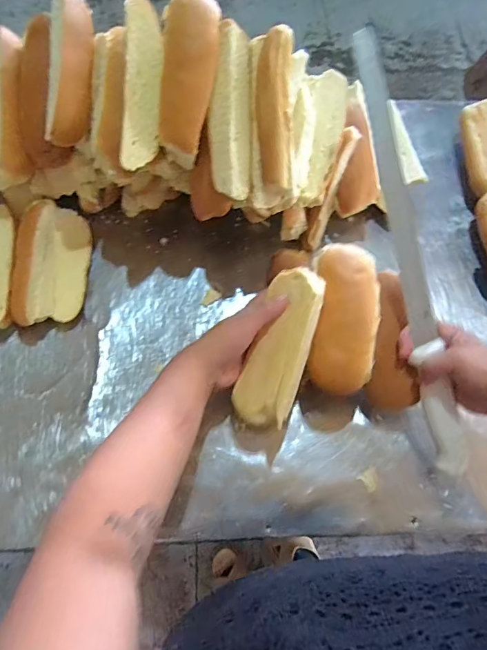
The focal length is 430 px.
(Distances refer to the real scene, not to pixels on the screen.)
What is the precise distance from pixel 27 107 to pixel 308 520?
0.543 meters

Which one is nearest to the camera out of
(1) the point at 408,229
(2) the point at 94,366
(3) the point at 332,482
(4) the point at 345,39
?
(1) the point at 408,229

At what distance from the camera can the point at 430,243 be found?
581mm

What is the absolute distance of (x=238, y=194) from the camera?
17.52 inches

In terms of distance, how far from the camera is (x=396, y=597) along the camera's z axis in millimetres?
227

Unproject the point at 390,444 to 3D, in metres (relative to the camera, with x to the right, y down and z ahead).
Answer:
(0.165, 0.134, 0.485)

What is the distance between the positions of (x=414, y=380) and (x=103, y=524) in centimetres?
31.9

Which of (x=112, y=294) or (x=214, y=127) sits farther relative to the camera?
(x=112, y=294)

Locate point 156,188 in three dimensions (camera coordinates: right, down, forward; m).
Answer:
(-0.106, -0.165, 0.524)

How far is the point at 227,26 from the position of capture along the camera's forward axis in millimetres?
411

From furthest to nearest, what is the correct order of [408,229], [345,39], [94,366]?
[345,39] → [94,366] → [408,229]

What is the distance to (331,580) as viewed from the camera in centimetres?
23.9

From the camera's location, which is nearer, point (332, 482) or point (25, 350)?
point (332, 482)

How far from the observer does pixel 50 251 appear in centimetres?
53.8

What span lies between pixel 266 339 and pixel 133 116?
25.8cm

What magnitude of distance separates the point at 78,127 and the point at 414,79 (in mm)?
1847

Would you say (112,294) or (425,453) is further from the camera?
(112,294)

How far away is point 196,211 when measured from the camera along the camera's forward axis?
509 millimetres

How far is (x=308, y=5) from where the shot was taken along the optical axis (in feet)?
6.845

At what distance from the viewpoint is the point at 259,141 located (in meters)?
0.439

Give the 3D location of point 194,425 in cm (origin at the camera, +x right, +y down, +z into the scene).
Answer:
(-4.4, 9.0, 38.8)

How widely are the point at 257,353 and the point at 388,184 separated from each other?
0.683 feet

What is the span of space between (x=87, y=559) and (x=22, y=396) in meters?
0.294
